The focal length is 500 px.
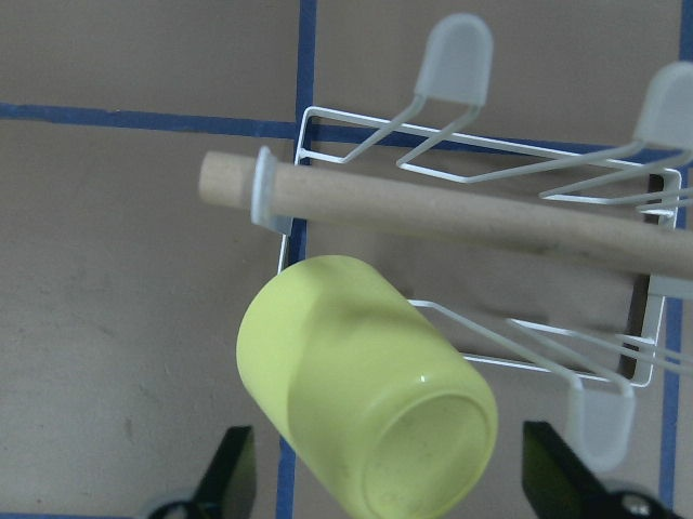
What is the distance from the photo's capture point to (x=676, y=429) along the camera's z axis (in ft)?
1.017

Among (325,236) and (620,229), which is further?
(325,236)

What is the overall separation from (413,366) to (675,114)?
106 millimetres

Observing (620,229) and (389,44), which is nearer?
(620,229)

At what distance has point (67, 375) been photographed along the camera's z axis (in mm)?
291

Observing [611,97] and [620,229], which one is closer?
[620,229]

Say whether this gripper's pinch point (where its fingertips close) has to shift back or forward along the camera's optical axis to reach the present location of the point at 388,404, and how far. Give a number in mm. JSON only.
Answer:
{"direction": "back", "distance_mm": 26}

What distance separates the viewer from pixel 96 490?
0.961ft

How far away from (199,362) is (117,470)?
0.079 metres

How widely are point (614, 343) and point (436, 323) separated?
0.110 meters

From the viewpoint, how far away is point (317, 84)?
0.296m

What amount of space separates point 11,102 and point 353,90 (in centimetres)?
19.7

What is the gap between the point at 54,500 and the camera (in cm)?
29.2

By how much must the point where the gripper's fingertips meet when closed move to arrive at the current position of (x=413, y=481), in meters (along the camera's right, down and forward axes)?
(0.006, 0.004, -0.022)

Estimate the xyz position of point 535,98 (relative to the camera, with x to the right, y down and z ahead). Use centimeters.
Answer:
(11.2, -9.7, 30.3)

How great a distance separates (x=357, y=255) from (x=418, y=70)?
116mm

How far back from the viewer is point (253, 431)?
11.71 inches

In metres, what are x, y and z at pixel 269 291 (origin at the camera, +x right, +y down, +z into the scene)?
(-0.032, 0.013, 0.205)

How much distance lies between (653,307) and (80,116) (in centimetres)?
35.9

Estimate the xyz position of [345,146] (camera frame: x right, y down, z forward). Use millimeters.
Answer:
(-2, -67, 296)

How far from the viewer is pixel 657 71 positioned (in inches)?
12.10

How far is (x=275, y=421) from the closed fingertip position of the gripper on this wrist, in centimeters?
4.1

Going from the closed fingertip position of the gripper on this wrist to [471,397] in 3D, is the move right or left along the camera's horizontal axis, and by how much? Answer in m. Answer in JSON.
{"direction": "right", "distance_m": 0.022}

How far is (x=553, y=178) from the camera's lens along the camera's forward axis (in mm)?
305

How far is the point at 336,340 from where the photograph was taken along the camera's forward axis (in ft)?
0.526
